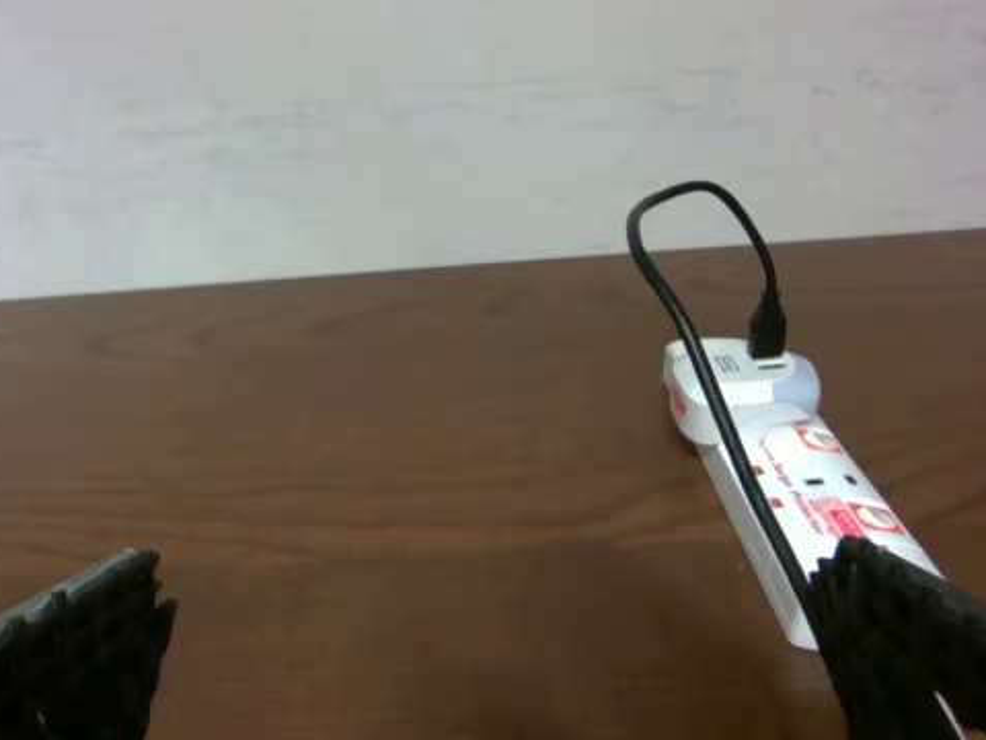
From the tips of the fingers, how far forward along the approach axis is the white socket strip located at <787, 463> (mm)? approx. 199 mm
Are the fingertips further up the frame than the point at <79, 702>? yes
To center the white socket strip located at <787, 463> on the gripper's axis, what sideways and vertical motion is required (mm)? 149 mm to the right and 103 mm down
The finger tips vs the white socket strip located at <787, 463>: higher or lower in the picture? lower
